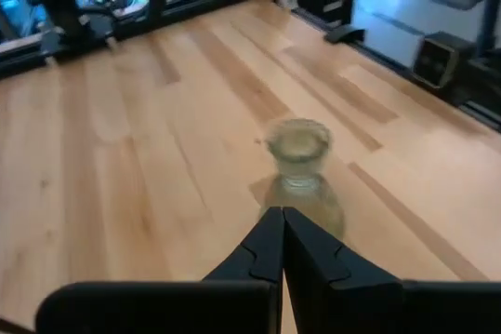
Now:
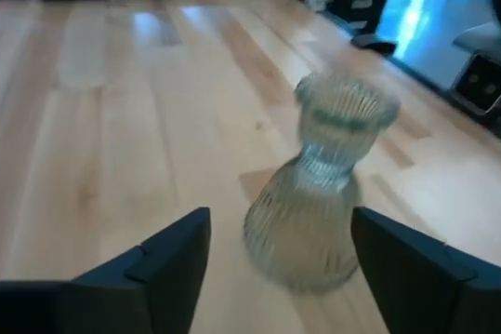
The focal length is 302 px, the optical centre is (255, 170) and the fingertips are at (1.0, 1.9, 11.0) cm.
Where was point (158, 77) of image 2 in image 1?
[171, 116]
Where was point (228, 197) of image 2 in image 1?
[244, 204]
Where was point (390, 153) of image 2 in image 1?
[362, 141]
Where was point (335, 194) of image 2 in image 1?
[310, 193]
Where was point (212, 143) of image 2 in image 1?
[225, 164]
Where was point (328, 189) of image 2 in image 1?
[305, 191]
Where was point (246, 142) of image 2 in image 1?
[249, 157]
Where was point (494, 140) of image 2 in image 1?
[450, 108]
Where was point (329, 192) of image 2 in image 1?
[306, 192]
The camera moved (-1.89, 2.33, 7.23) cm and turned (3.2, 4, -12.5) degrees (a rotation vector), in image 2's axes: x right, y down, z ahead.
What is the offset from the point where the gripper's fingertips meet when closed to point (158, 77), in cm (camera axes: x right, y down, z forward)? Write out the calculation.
Same point in image 1: (171, 116)
Lens distortion: small
Without the rotation = (171, 116) rotated by (-3.2, -4, 12.5) degrees = (161, 113)
Parallax in y = 113 − 77 = 36 px
Pixels from centre = 113 − 170 = -57 px
Depth = (focal length × move down − pixels from centre × move ahead) ÷ parallax = (302 × 2.33 − (-57) × 7.23) ÷ 36 = (703.66 − (-412.11)) ÷ 36 = 1115.77 ÷ 36 = 31.0 cm
Right of the camera = (x − centre x) × depth ÷ focal length = (158 − 255) × 31.0 ÷ 302 = -10.0 cm
Down from the camera = (y − centre y) × depth ÷ focal length = (77 − 170) × 31.0 ÷ 302 = -9.5 cm
Offset = (right, down, depth) − fingertips = (-10.0, -9.5, 31.0) − (1.0, 1.9, 11.0) = (-11.0, -11.4, 20.0) cm
Between the fingers? no
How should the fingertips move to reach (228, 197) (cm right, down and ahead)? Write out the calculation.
Same point in image 1: (244, 204)
Lens distortion: small
Without the rotation = (244, 204) rotated by (-3.2, -4, 12.5) degrees = (214, 216)
Parallax in y = 216 − 197 = 19 px
Pixels from centre = 216 − 170 = 46 px
Depth = (focal length × move down − pixels from centre × move ahead) ÷ parallax = (302 × 2.33 − 46 × 7.23) ÷ 19 = (703.66 − 332.58) ÷ 19 = 371.08 ÷ 19 = 19.5 cm
Right of the camera = (x − centre x) × depth ÷ focal length = (228 − 255) × 19.5 ÷ 302 = -1.7 cm
Down from the camera = (y − centre y) × depth ÷ focal length = (197 − 170) × 19.5 ÷ 302 = 1.7 cm
Offset = (right, down, depth) − fingertips = (-1.7, 1.7, 19.5) − (1.0, 1.9, 11.0) = (-2.7, -0.2, 8.5) cm
Between the fingers? no
